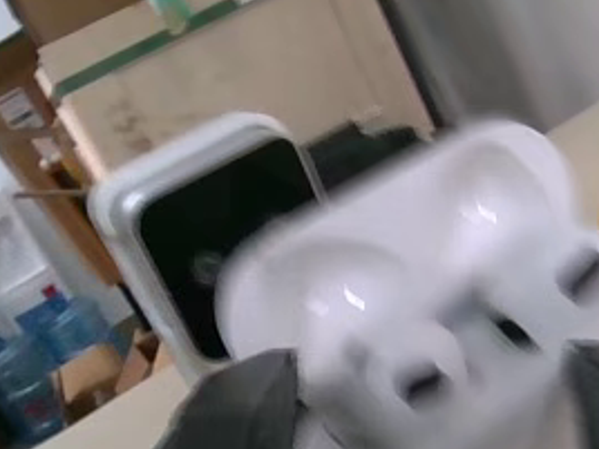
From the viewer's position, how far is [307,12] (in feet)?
3.44

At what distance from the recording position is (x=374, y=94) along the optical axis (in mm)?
1097

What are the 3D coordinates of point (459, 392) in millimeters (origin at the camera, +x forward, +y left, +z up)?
(102, -19, -20)

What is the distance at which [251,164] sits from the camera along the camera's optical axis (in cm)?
20.4

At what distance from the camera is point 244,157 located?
0.667 ft

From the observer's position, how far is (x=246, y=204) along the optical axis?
0.673ft

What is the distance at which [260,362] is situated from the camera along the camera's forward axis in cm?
8.9

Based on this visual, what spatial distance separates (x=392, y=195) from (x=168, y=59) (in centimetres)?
89.5

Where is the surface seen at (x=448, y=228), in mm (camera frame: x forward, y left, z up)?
(123, -21, -1)

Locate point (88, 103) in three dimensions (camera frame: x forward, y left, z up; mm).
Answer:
(965, 219, 125)

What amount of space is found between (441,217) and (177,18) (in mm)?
903

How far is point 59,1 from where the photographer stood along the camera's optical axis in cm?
96.7

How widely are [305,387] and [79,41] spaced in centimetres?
90.3

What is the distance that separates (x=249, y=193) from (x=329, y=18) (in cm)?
89.1

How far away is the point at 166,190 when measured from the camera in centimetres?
19.9

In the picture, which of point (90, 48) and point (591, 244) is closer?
point (591, 244)

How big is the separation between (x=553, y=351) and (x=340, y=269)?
32 millimetres

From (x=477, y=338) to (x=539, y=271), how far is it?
1.3 cm

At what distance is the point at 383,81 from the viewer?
3.608 ft
